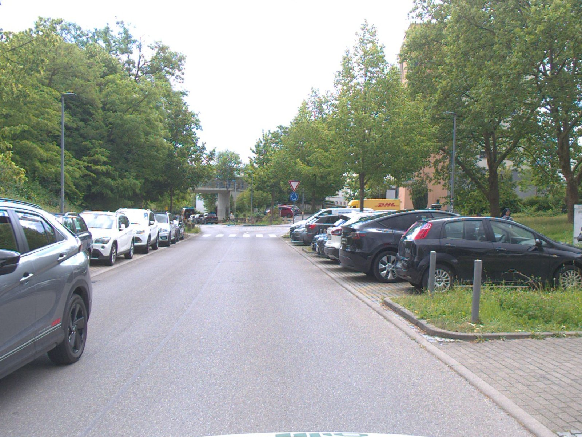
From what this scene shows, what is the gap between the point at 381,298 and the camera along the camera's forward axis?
35.9 ft

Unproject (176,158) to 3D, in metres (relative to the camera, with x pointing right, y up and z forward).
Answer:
(-7.38, 3.69, 37.70)

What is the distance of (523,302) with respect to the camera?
8305 millimetres

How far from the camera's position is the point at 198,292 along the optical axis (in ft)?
39.7

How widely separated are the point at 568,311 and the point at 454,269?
341 centimetres

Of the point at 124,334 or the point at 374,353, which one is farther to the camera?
the point at 124,334

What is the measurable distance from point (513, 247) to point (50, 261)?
854cm

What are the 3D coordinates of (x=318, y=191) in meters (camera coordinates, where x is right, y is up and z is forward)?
(1.94, 1.86, 41.42)

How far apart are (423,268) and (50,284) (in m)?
7.46

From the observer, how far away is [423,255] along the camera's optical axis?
11.1m

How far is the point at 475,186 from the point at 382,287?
34604mm

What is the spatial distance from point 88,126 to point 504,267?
3354cm

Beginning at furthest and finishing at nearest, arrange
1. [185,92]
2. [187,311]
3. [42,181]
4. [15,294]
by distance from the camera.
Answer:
[185,92] > [42,181] > [187,311] > [15,294]

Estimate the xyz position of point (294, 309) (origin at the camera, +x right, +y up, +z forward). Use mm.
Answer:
(56, -1457, 9864)

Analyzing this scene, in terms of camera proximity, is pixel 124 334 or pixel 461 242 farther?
pixel 461 242

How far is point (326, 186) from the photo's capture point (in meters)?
41.7

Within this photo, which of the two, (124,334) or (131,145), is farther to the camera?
(131,145)

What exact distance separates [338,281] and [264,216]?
2553 inches

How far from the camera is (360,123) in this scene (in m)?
23.0

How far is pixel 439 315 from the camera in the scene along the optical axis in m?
8.27

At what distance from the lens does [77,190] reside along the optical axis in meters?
34.0

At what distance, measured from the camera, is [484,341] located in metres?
7.16

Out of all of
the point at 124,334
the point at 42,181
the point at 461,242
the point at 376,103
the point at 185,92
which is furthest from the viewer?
the point at 185,92
